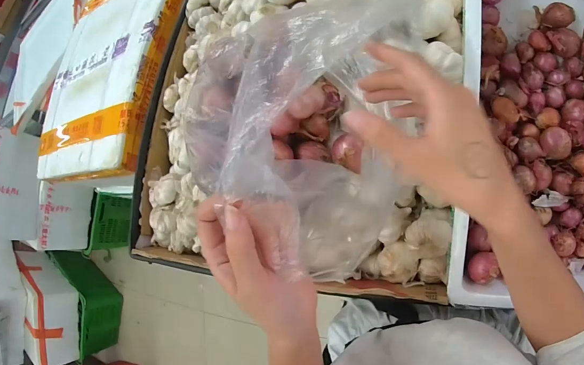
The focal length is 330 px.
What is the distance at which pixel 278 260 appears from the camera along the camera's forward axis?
0.203m

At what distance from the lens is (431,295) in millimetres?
329

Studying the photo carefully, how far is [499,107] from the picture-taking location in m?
0.316

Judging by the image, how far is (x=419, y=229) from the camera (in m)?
0.360

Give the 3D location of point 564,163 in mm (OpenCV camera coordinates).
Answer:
(324, -35, 299)

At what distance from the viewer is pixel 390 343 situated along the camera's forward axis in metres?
0.308

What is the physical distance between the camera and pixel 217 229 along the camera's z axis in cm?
20.6

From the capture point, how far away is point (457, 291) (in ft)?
1.016

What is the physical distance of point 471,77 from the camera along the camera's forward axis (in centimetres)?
25.9

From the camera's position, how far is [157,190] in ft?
1.716

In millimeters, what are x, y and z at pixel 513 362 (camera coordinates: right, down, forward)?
(176, 152, 198)

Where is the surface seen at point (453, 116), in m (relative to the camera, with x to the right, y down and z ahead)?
(0.088, -0.039, 0.166)
